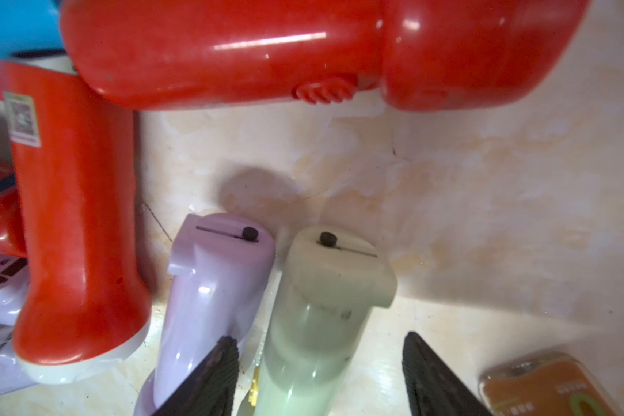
To shift a digital zoom from framing the pale green flashlight near column 320, row 299 to framing the amber jar near column 562, row 397, which horizontal direction must the view pan in the image, left or right?
A: left
B: right
B
To make space for a caption beside the pale green flashlight near column 320, row 299, away from the lilac flashlight near column 213, row 279, should the image be padded on the left or right edge?
A: left
B: right
B
To stack the lilac flashlight near column 213, row 279 on top of the amber jar near column 562, row 397, which way across the picture must the lilac flashlight near column 213, row 279 be moved, right or left?
A: right
B: left
A
Relative to the amber jar near column 562, row 397, does the red flashlight near column 243, row 55 belong to the foreground or the background of the shot?
A: the foreground
B: the background
A
